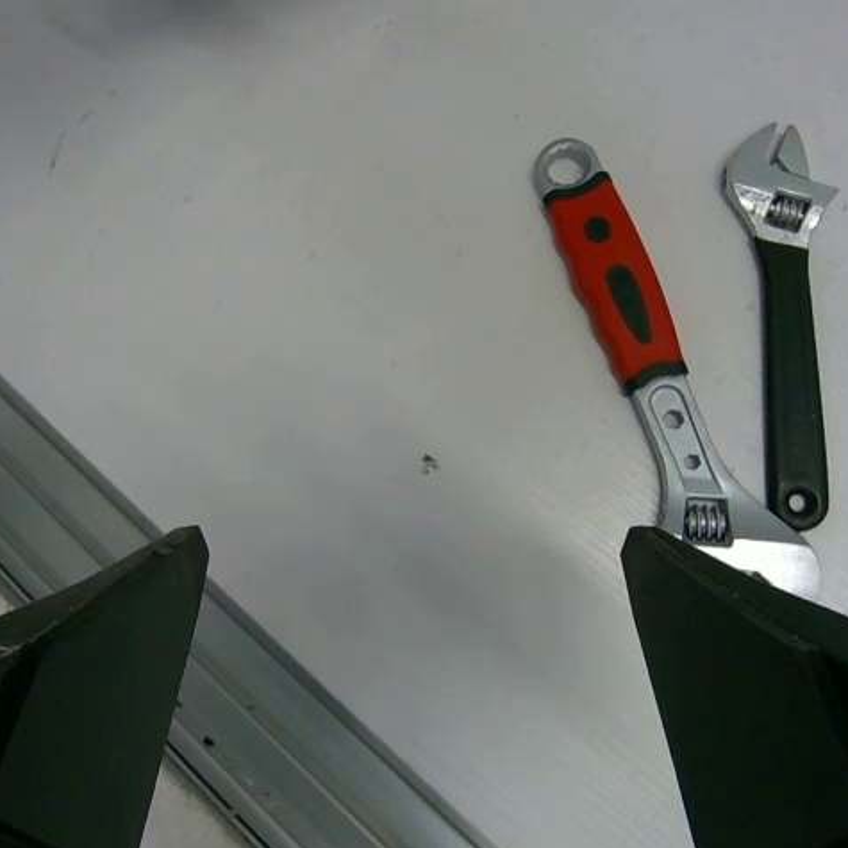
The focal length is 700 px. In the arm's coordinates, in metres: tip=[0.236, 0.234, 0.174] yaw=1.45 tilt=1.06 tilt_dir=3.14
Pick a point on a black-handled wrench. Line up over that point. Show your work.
Black-handled wrench: pixel (779, 204)
Going straight down, the gripper lands at: (498, 561)
Error right in the picture ≈ 0.137 m
Error up in the picture ≈ 0.163 m
Picture right, in the arm's axes = (cos(yaw), sin(yaw)) = (cos(1.45), sin(1.45)) = (0.121, 0.993)
Picture up, in the arm's axes = (-sin(yaw), cos(yaw)) = (-0.993, 0.121)
Move = error right × picture right + error up × picture up = 0.137 × (0.121, 0.993) + 0.163 × (-0.993, 0.121) = (-0.145, 0.156) m
New position = tip + move = (0.236, 0.234) + (-0.145, 0.156) = (0.091, 0.390) m
Length of the move = √((-0.145)² + 0.156²) = 0.213 m
Already lined up (within 0.02 m)? 0.213 ≥ 0.02, so no
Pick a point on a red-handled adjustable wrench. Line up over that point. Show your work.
Red-handled adjustable wrench: pixel (707, 509)
Going straight down, the gripper lands at: (498, 561)
Error right in the picture ≈ 0.094 m
Error up in the picture ≈ 0.021 m
Picture right, in the arm's axes = (cos(yaw), sin(yaw)) = (cos(1.45), sin(1.45)) = (0.121, 0.993)
Picture up, in the arm's axes = (-sin(yaw), cos(yaw)) = (-0.993, 0.121)
Move = error right × picture right + error up × picture up = 0.094 × (0.121, 0.993) + 0.021 × (-0.993, 0.121) = (-0.009, 0.096) m
New position = tip + move = (0.236, 0.234) + (-0.009, 0.096) = (0.227, 0.330) m
Length of the move = √((-0.009)² + 0.096²) = 0.096 m
Already lined up (within 0.02 m)? 0.096 ≥ 0.02, so no
